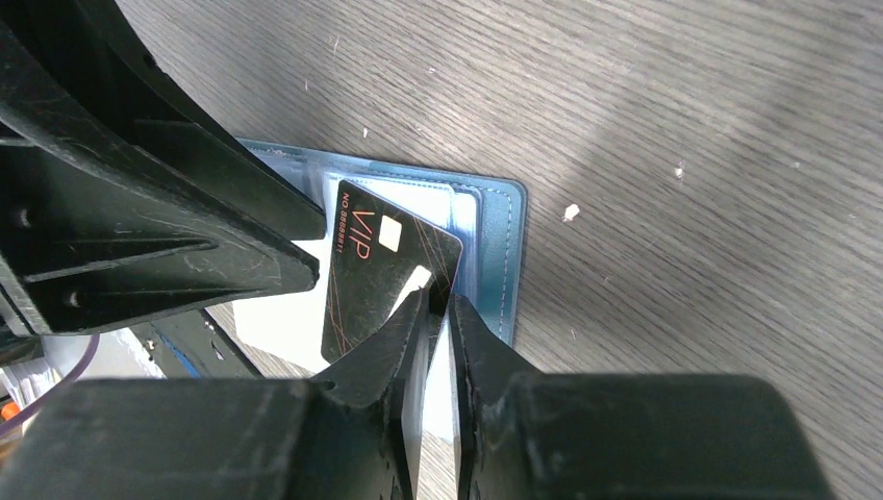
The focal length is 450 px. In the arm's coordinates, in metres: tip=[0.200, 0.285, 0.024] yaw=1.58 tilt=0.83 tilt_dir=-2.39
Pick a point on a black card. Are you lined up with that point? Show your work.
Black card: at (394, 252)
Where the gripper would land if lowered vertically: (439, 300)
Error right in the image ≈ -0.020 m
Error up in the image ≈ 0.013 m
Image right, in the arm's axes = (cos(yaw), sin(yaw)) = (cos(1.58), sin(1.58)) = (-0.009, 1.000)
Image up, in the arm's axes = (-sin(yaw), cos(yaw)) = (-1.000, -0.009)
Move = error right × image right + error up × image up = -0.020 × (-0.009, 1.000) + 0.013 × (-1.000, -0.009) = (-0.013, -0.020) m
Target = tip + move = (0.200, 0.285) + (-0.013, -0.020) = (0.187, 0.265) m
Distance to move = √((-0.013)² + (-0.020)²) = 0.024 m
Lined up (within 0.02 m)? 0.024 ≥ 0.02, so no
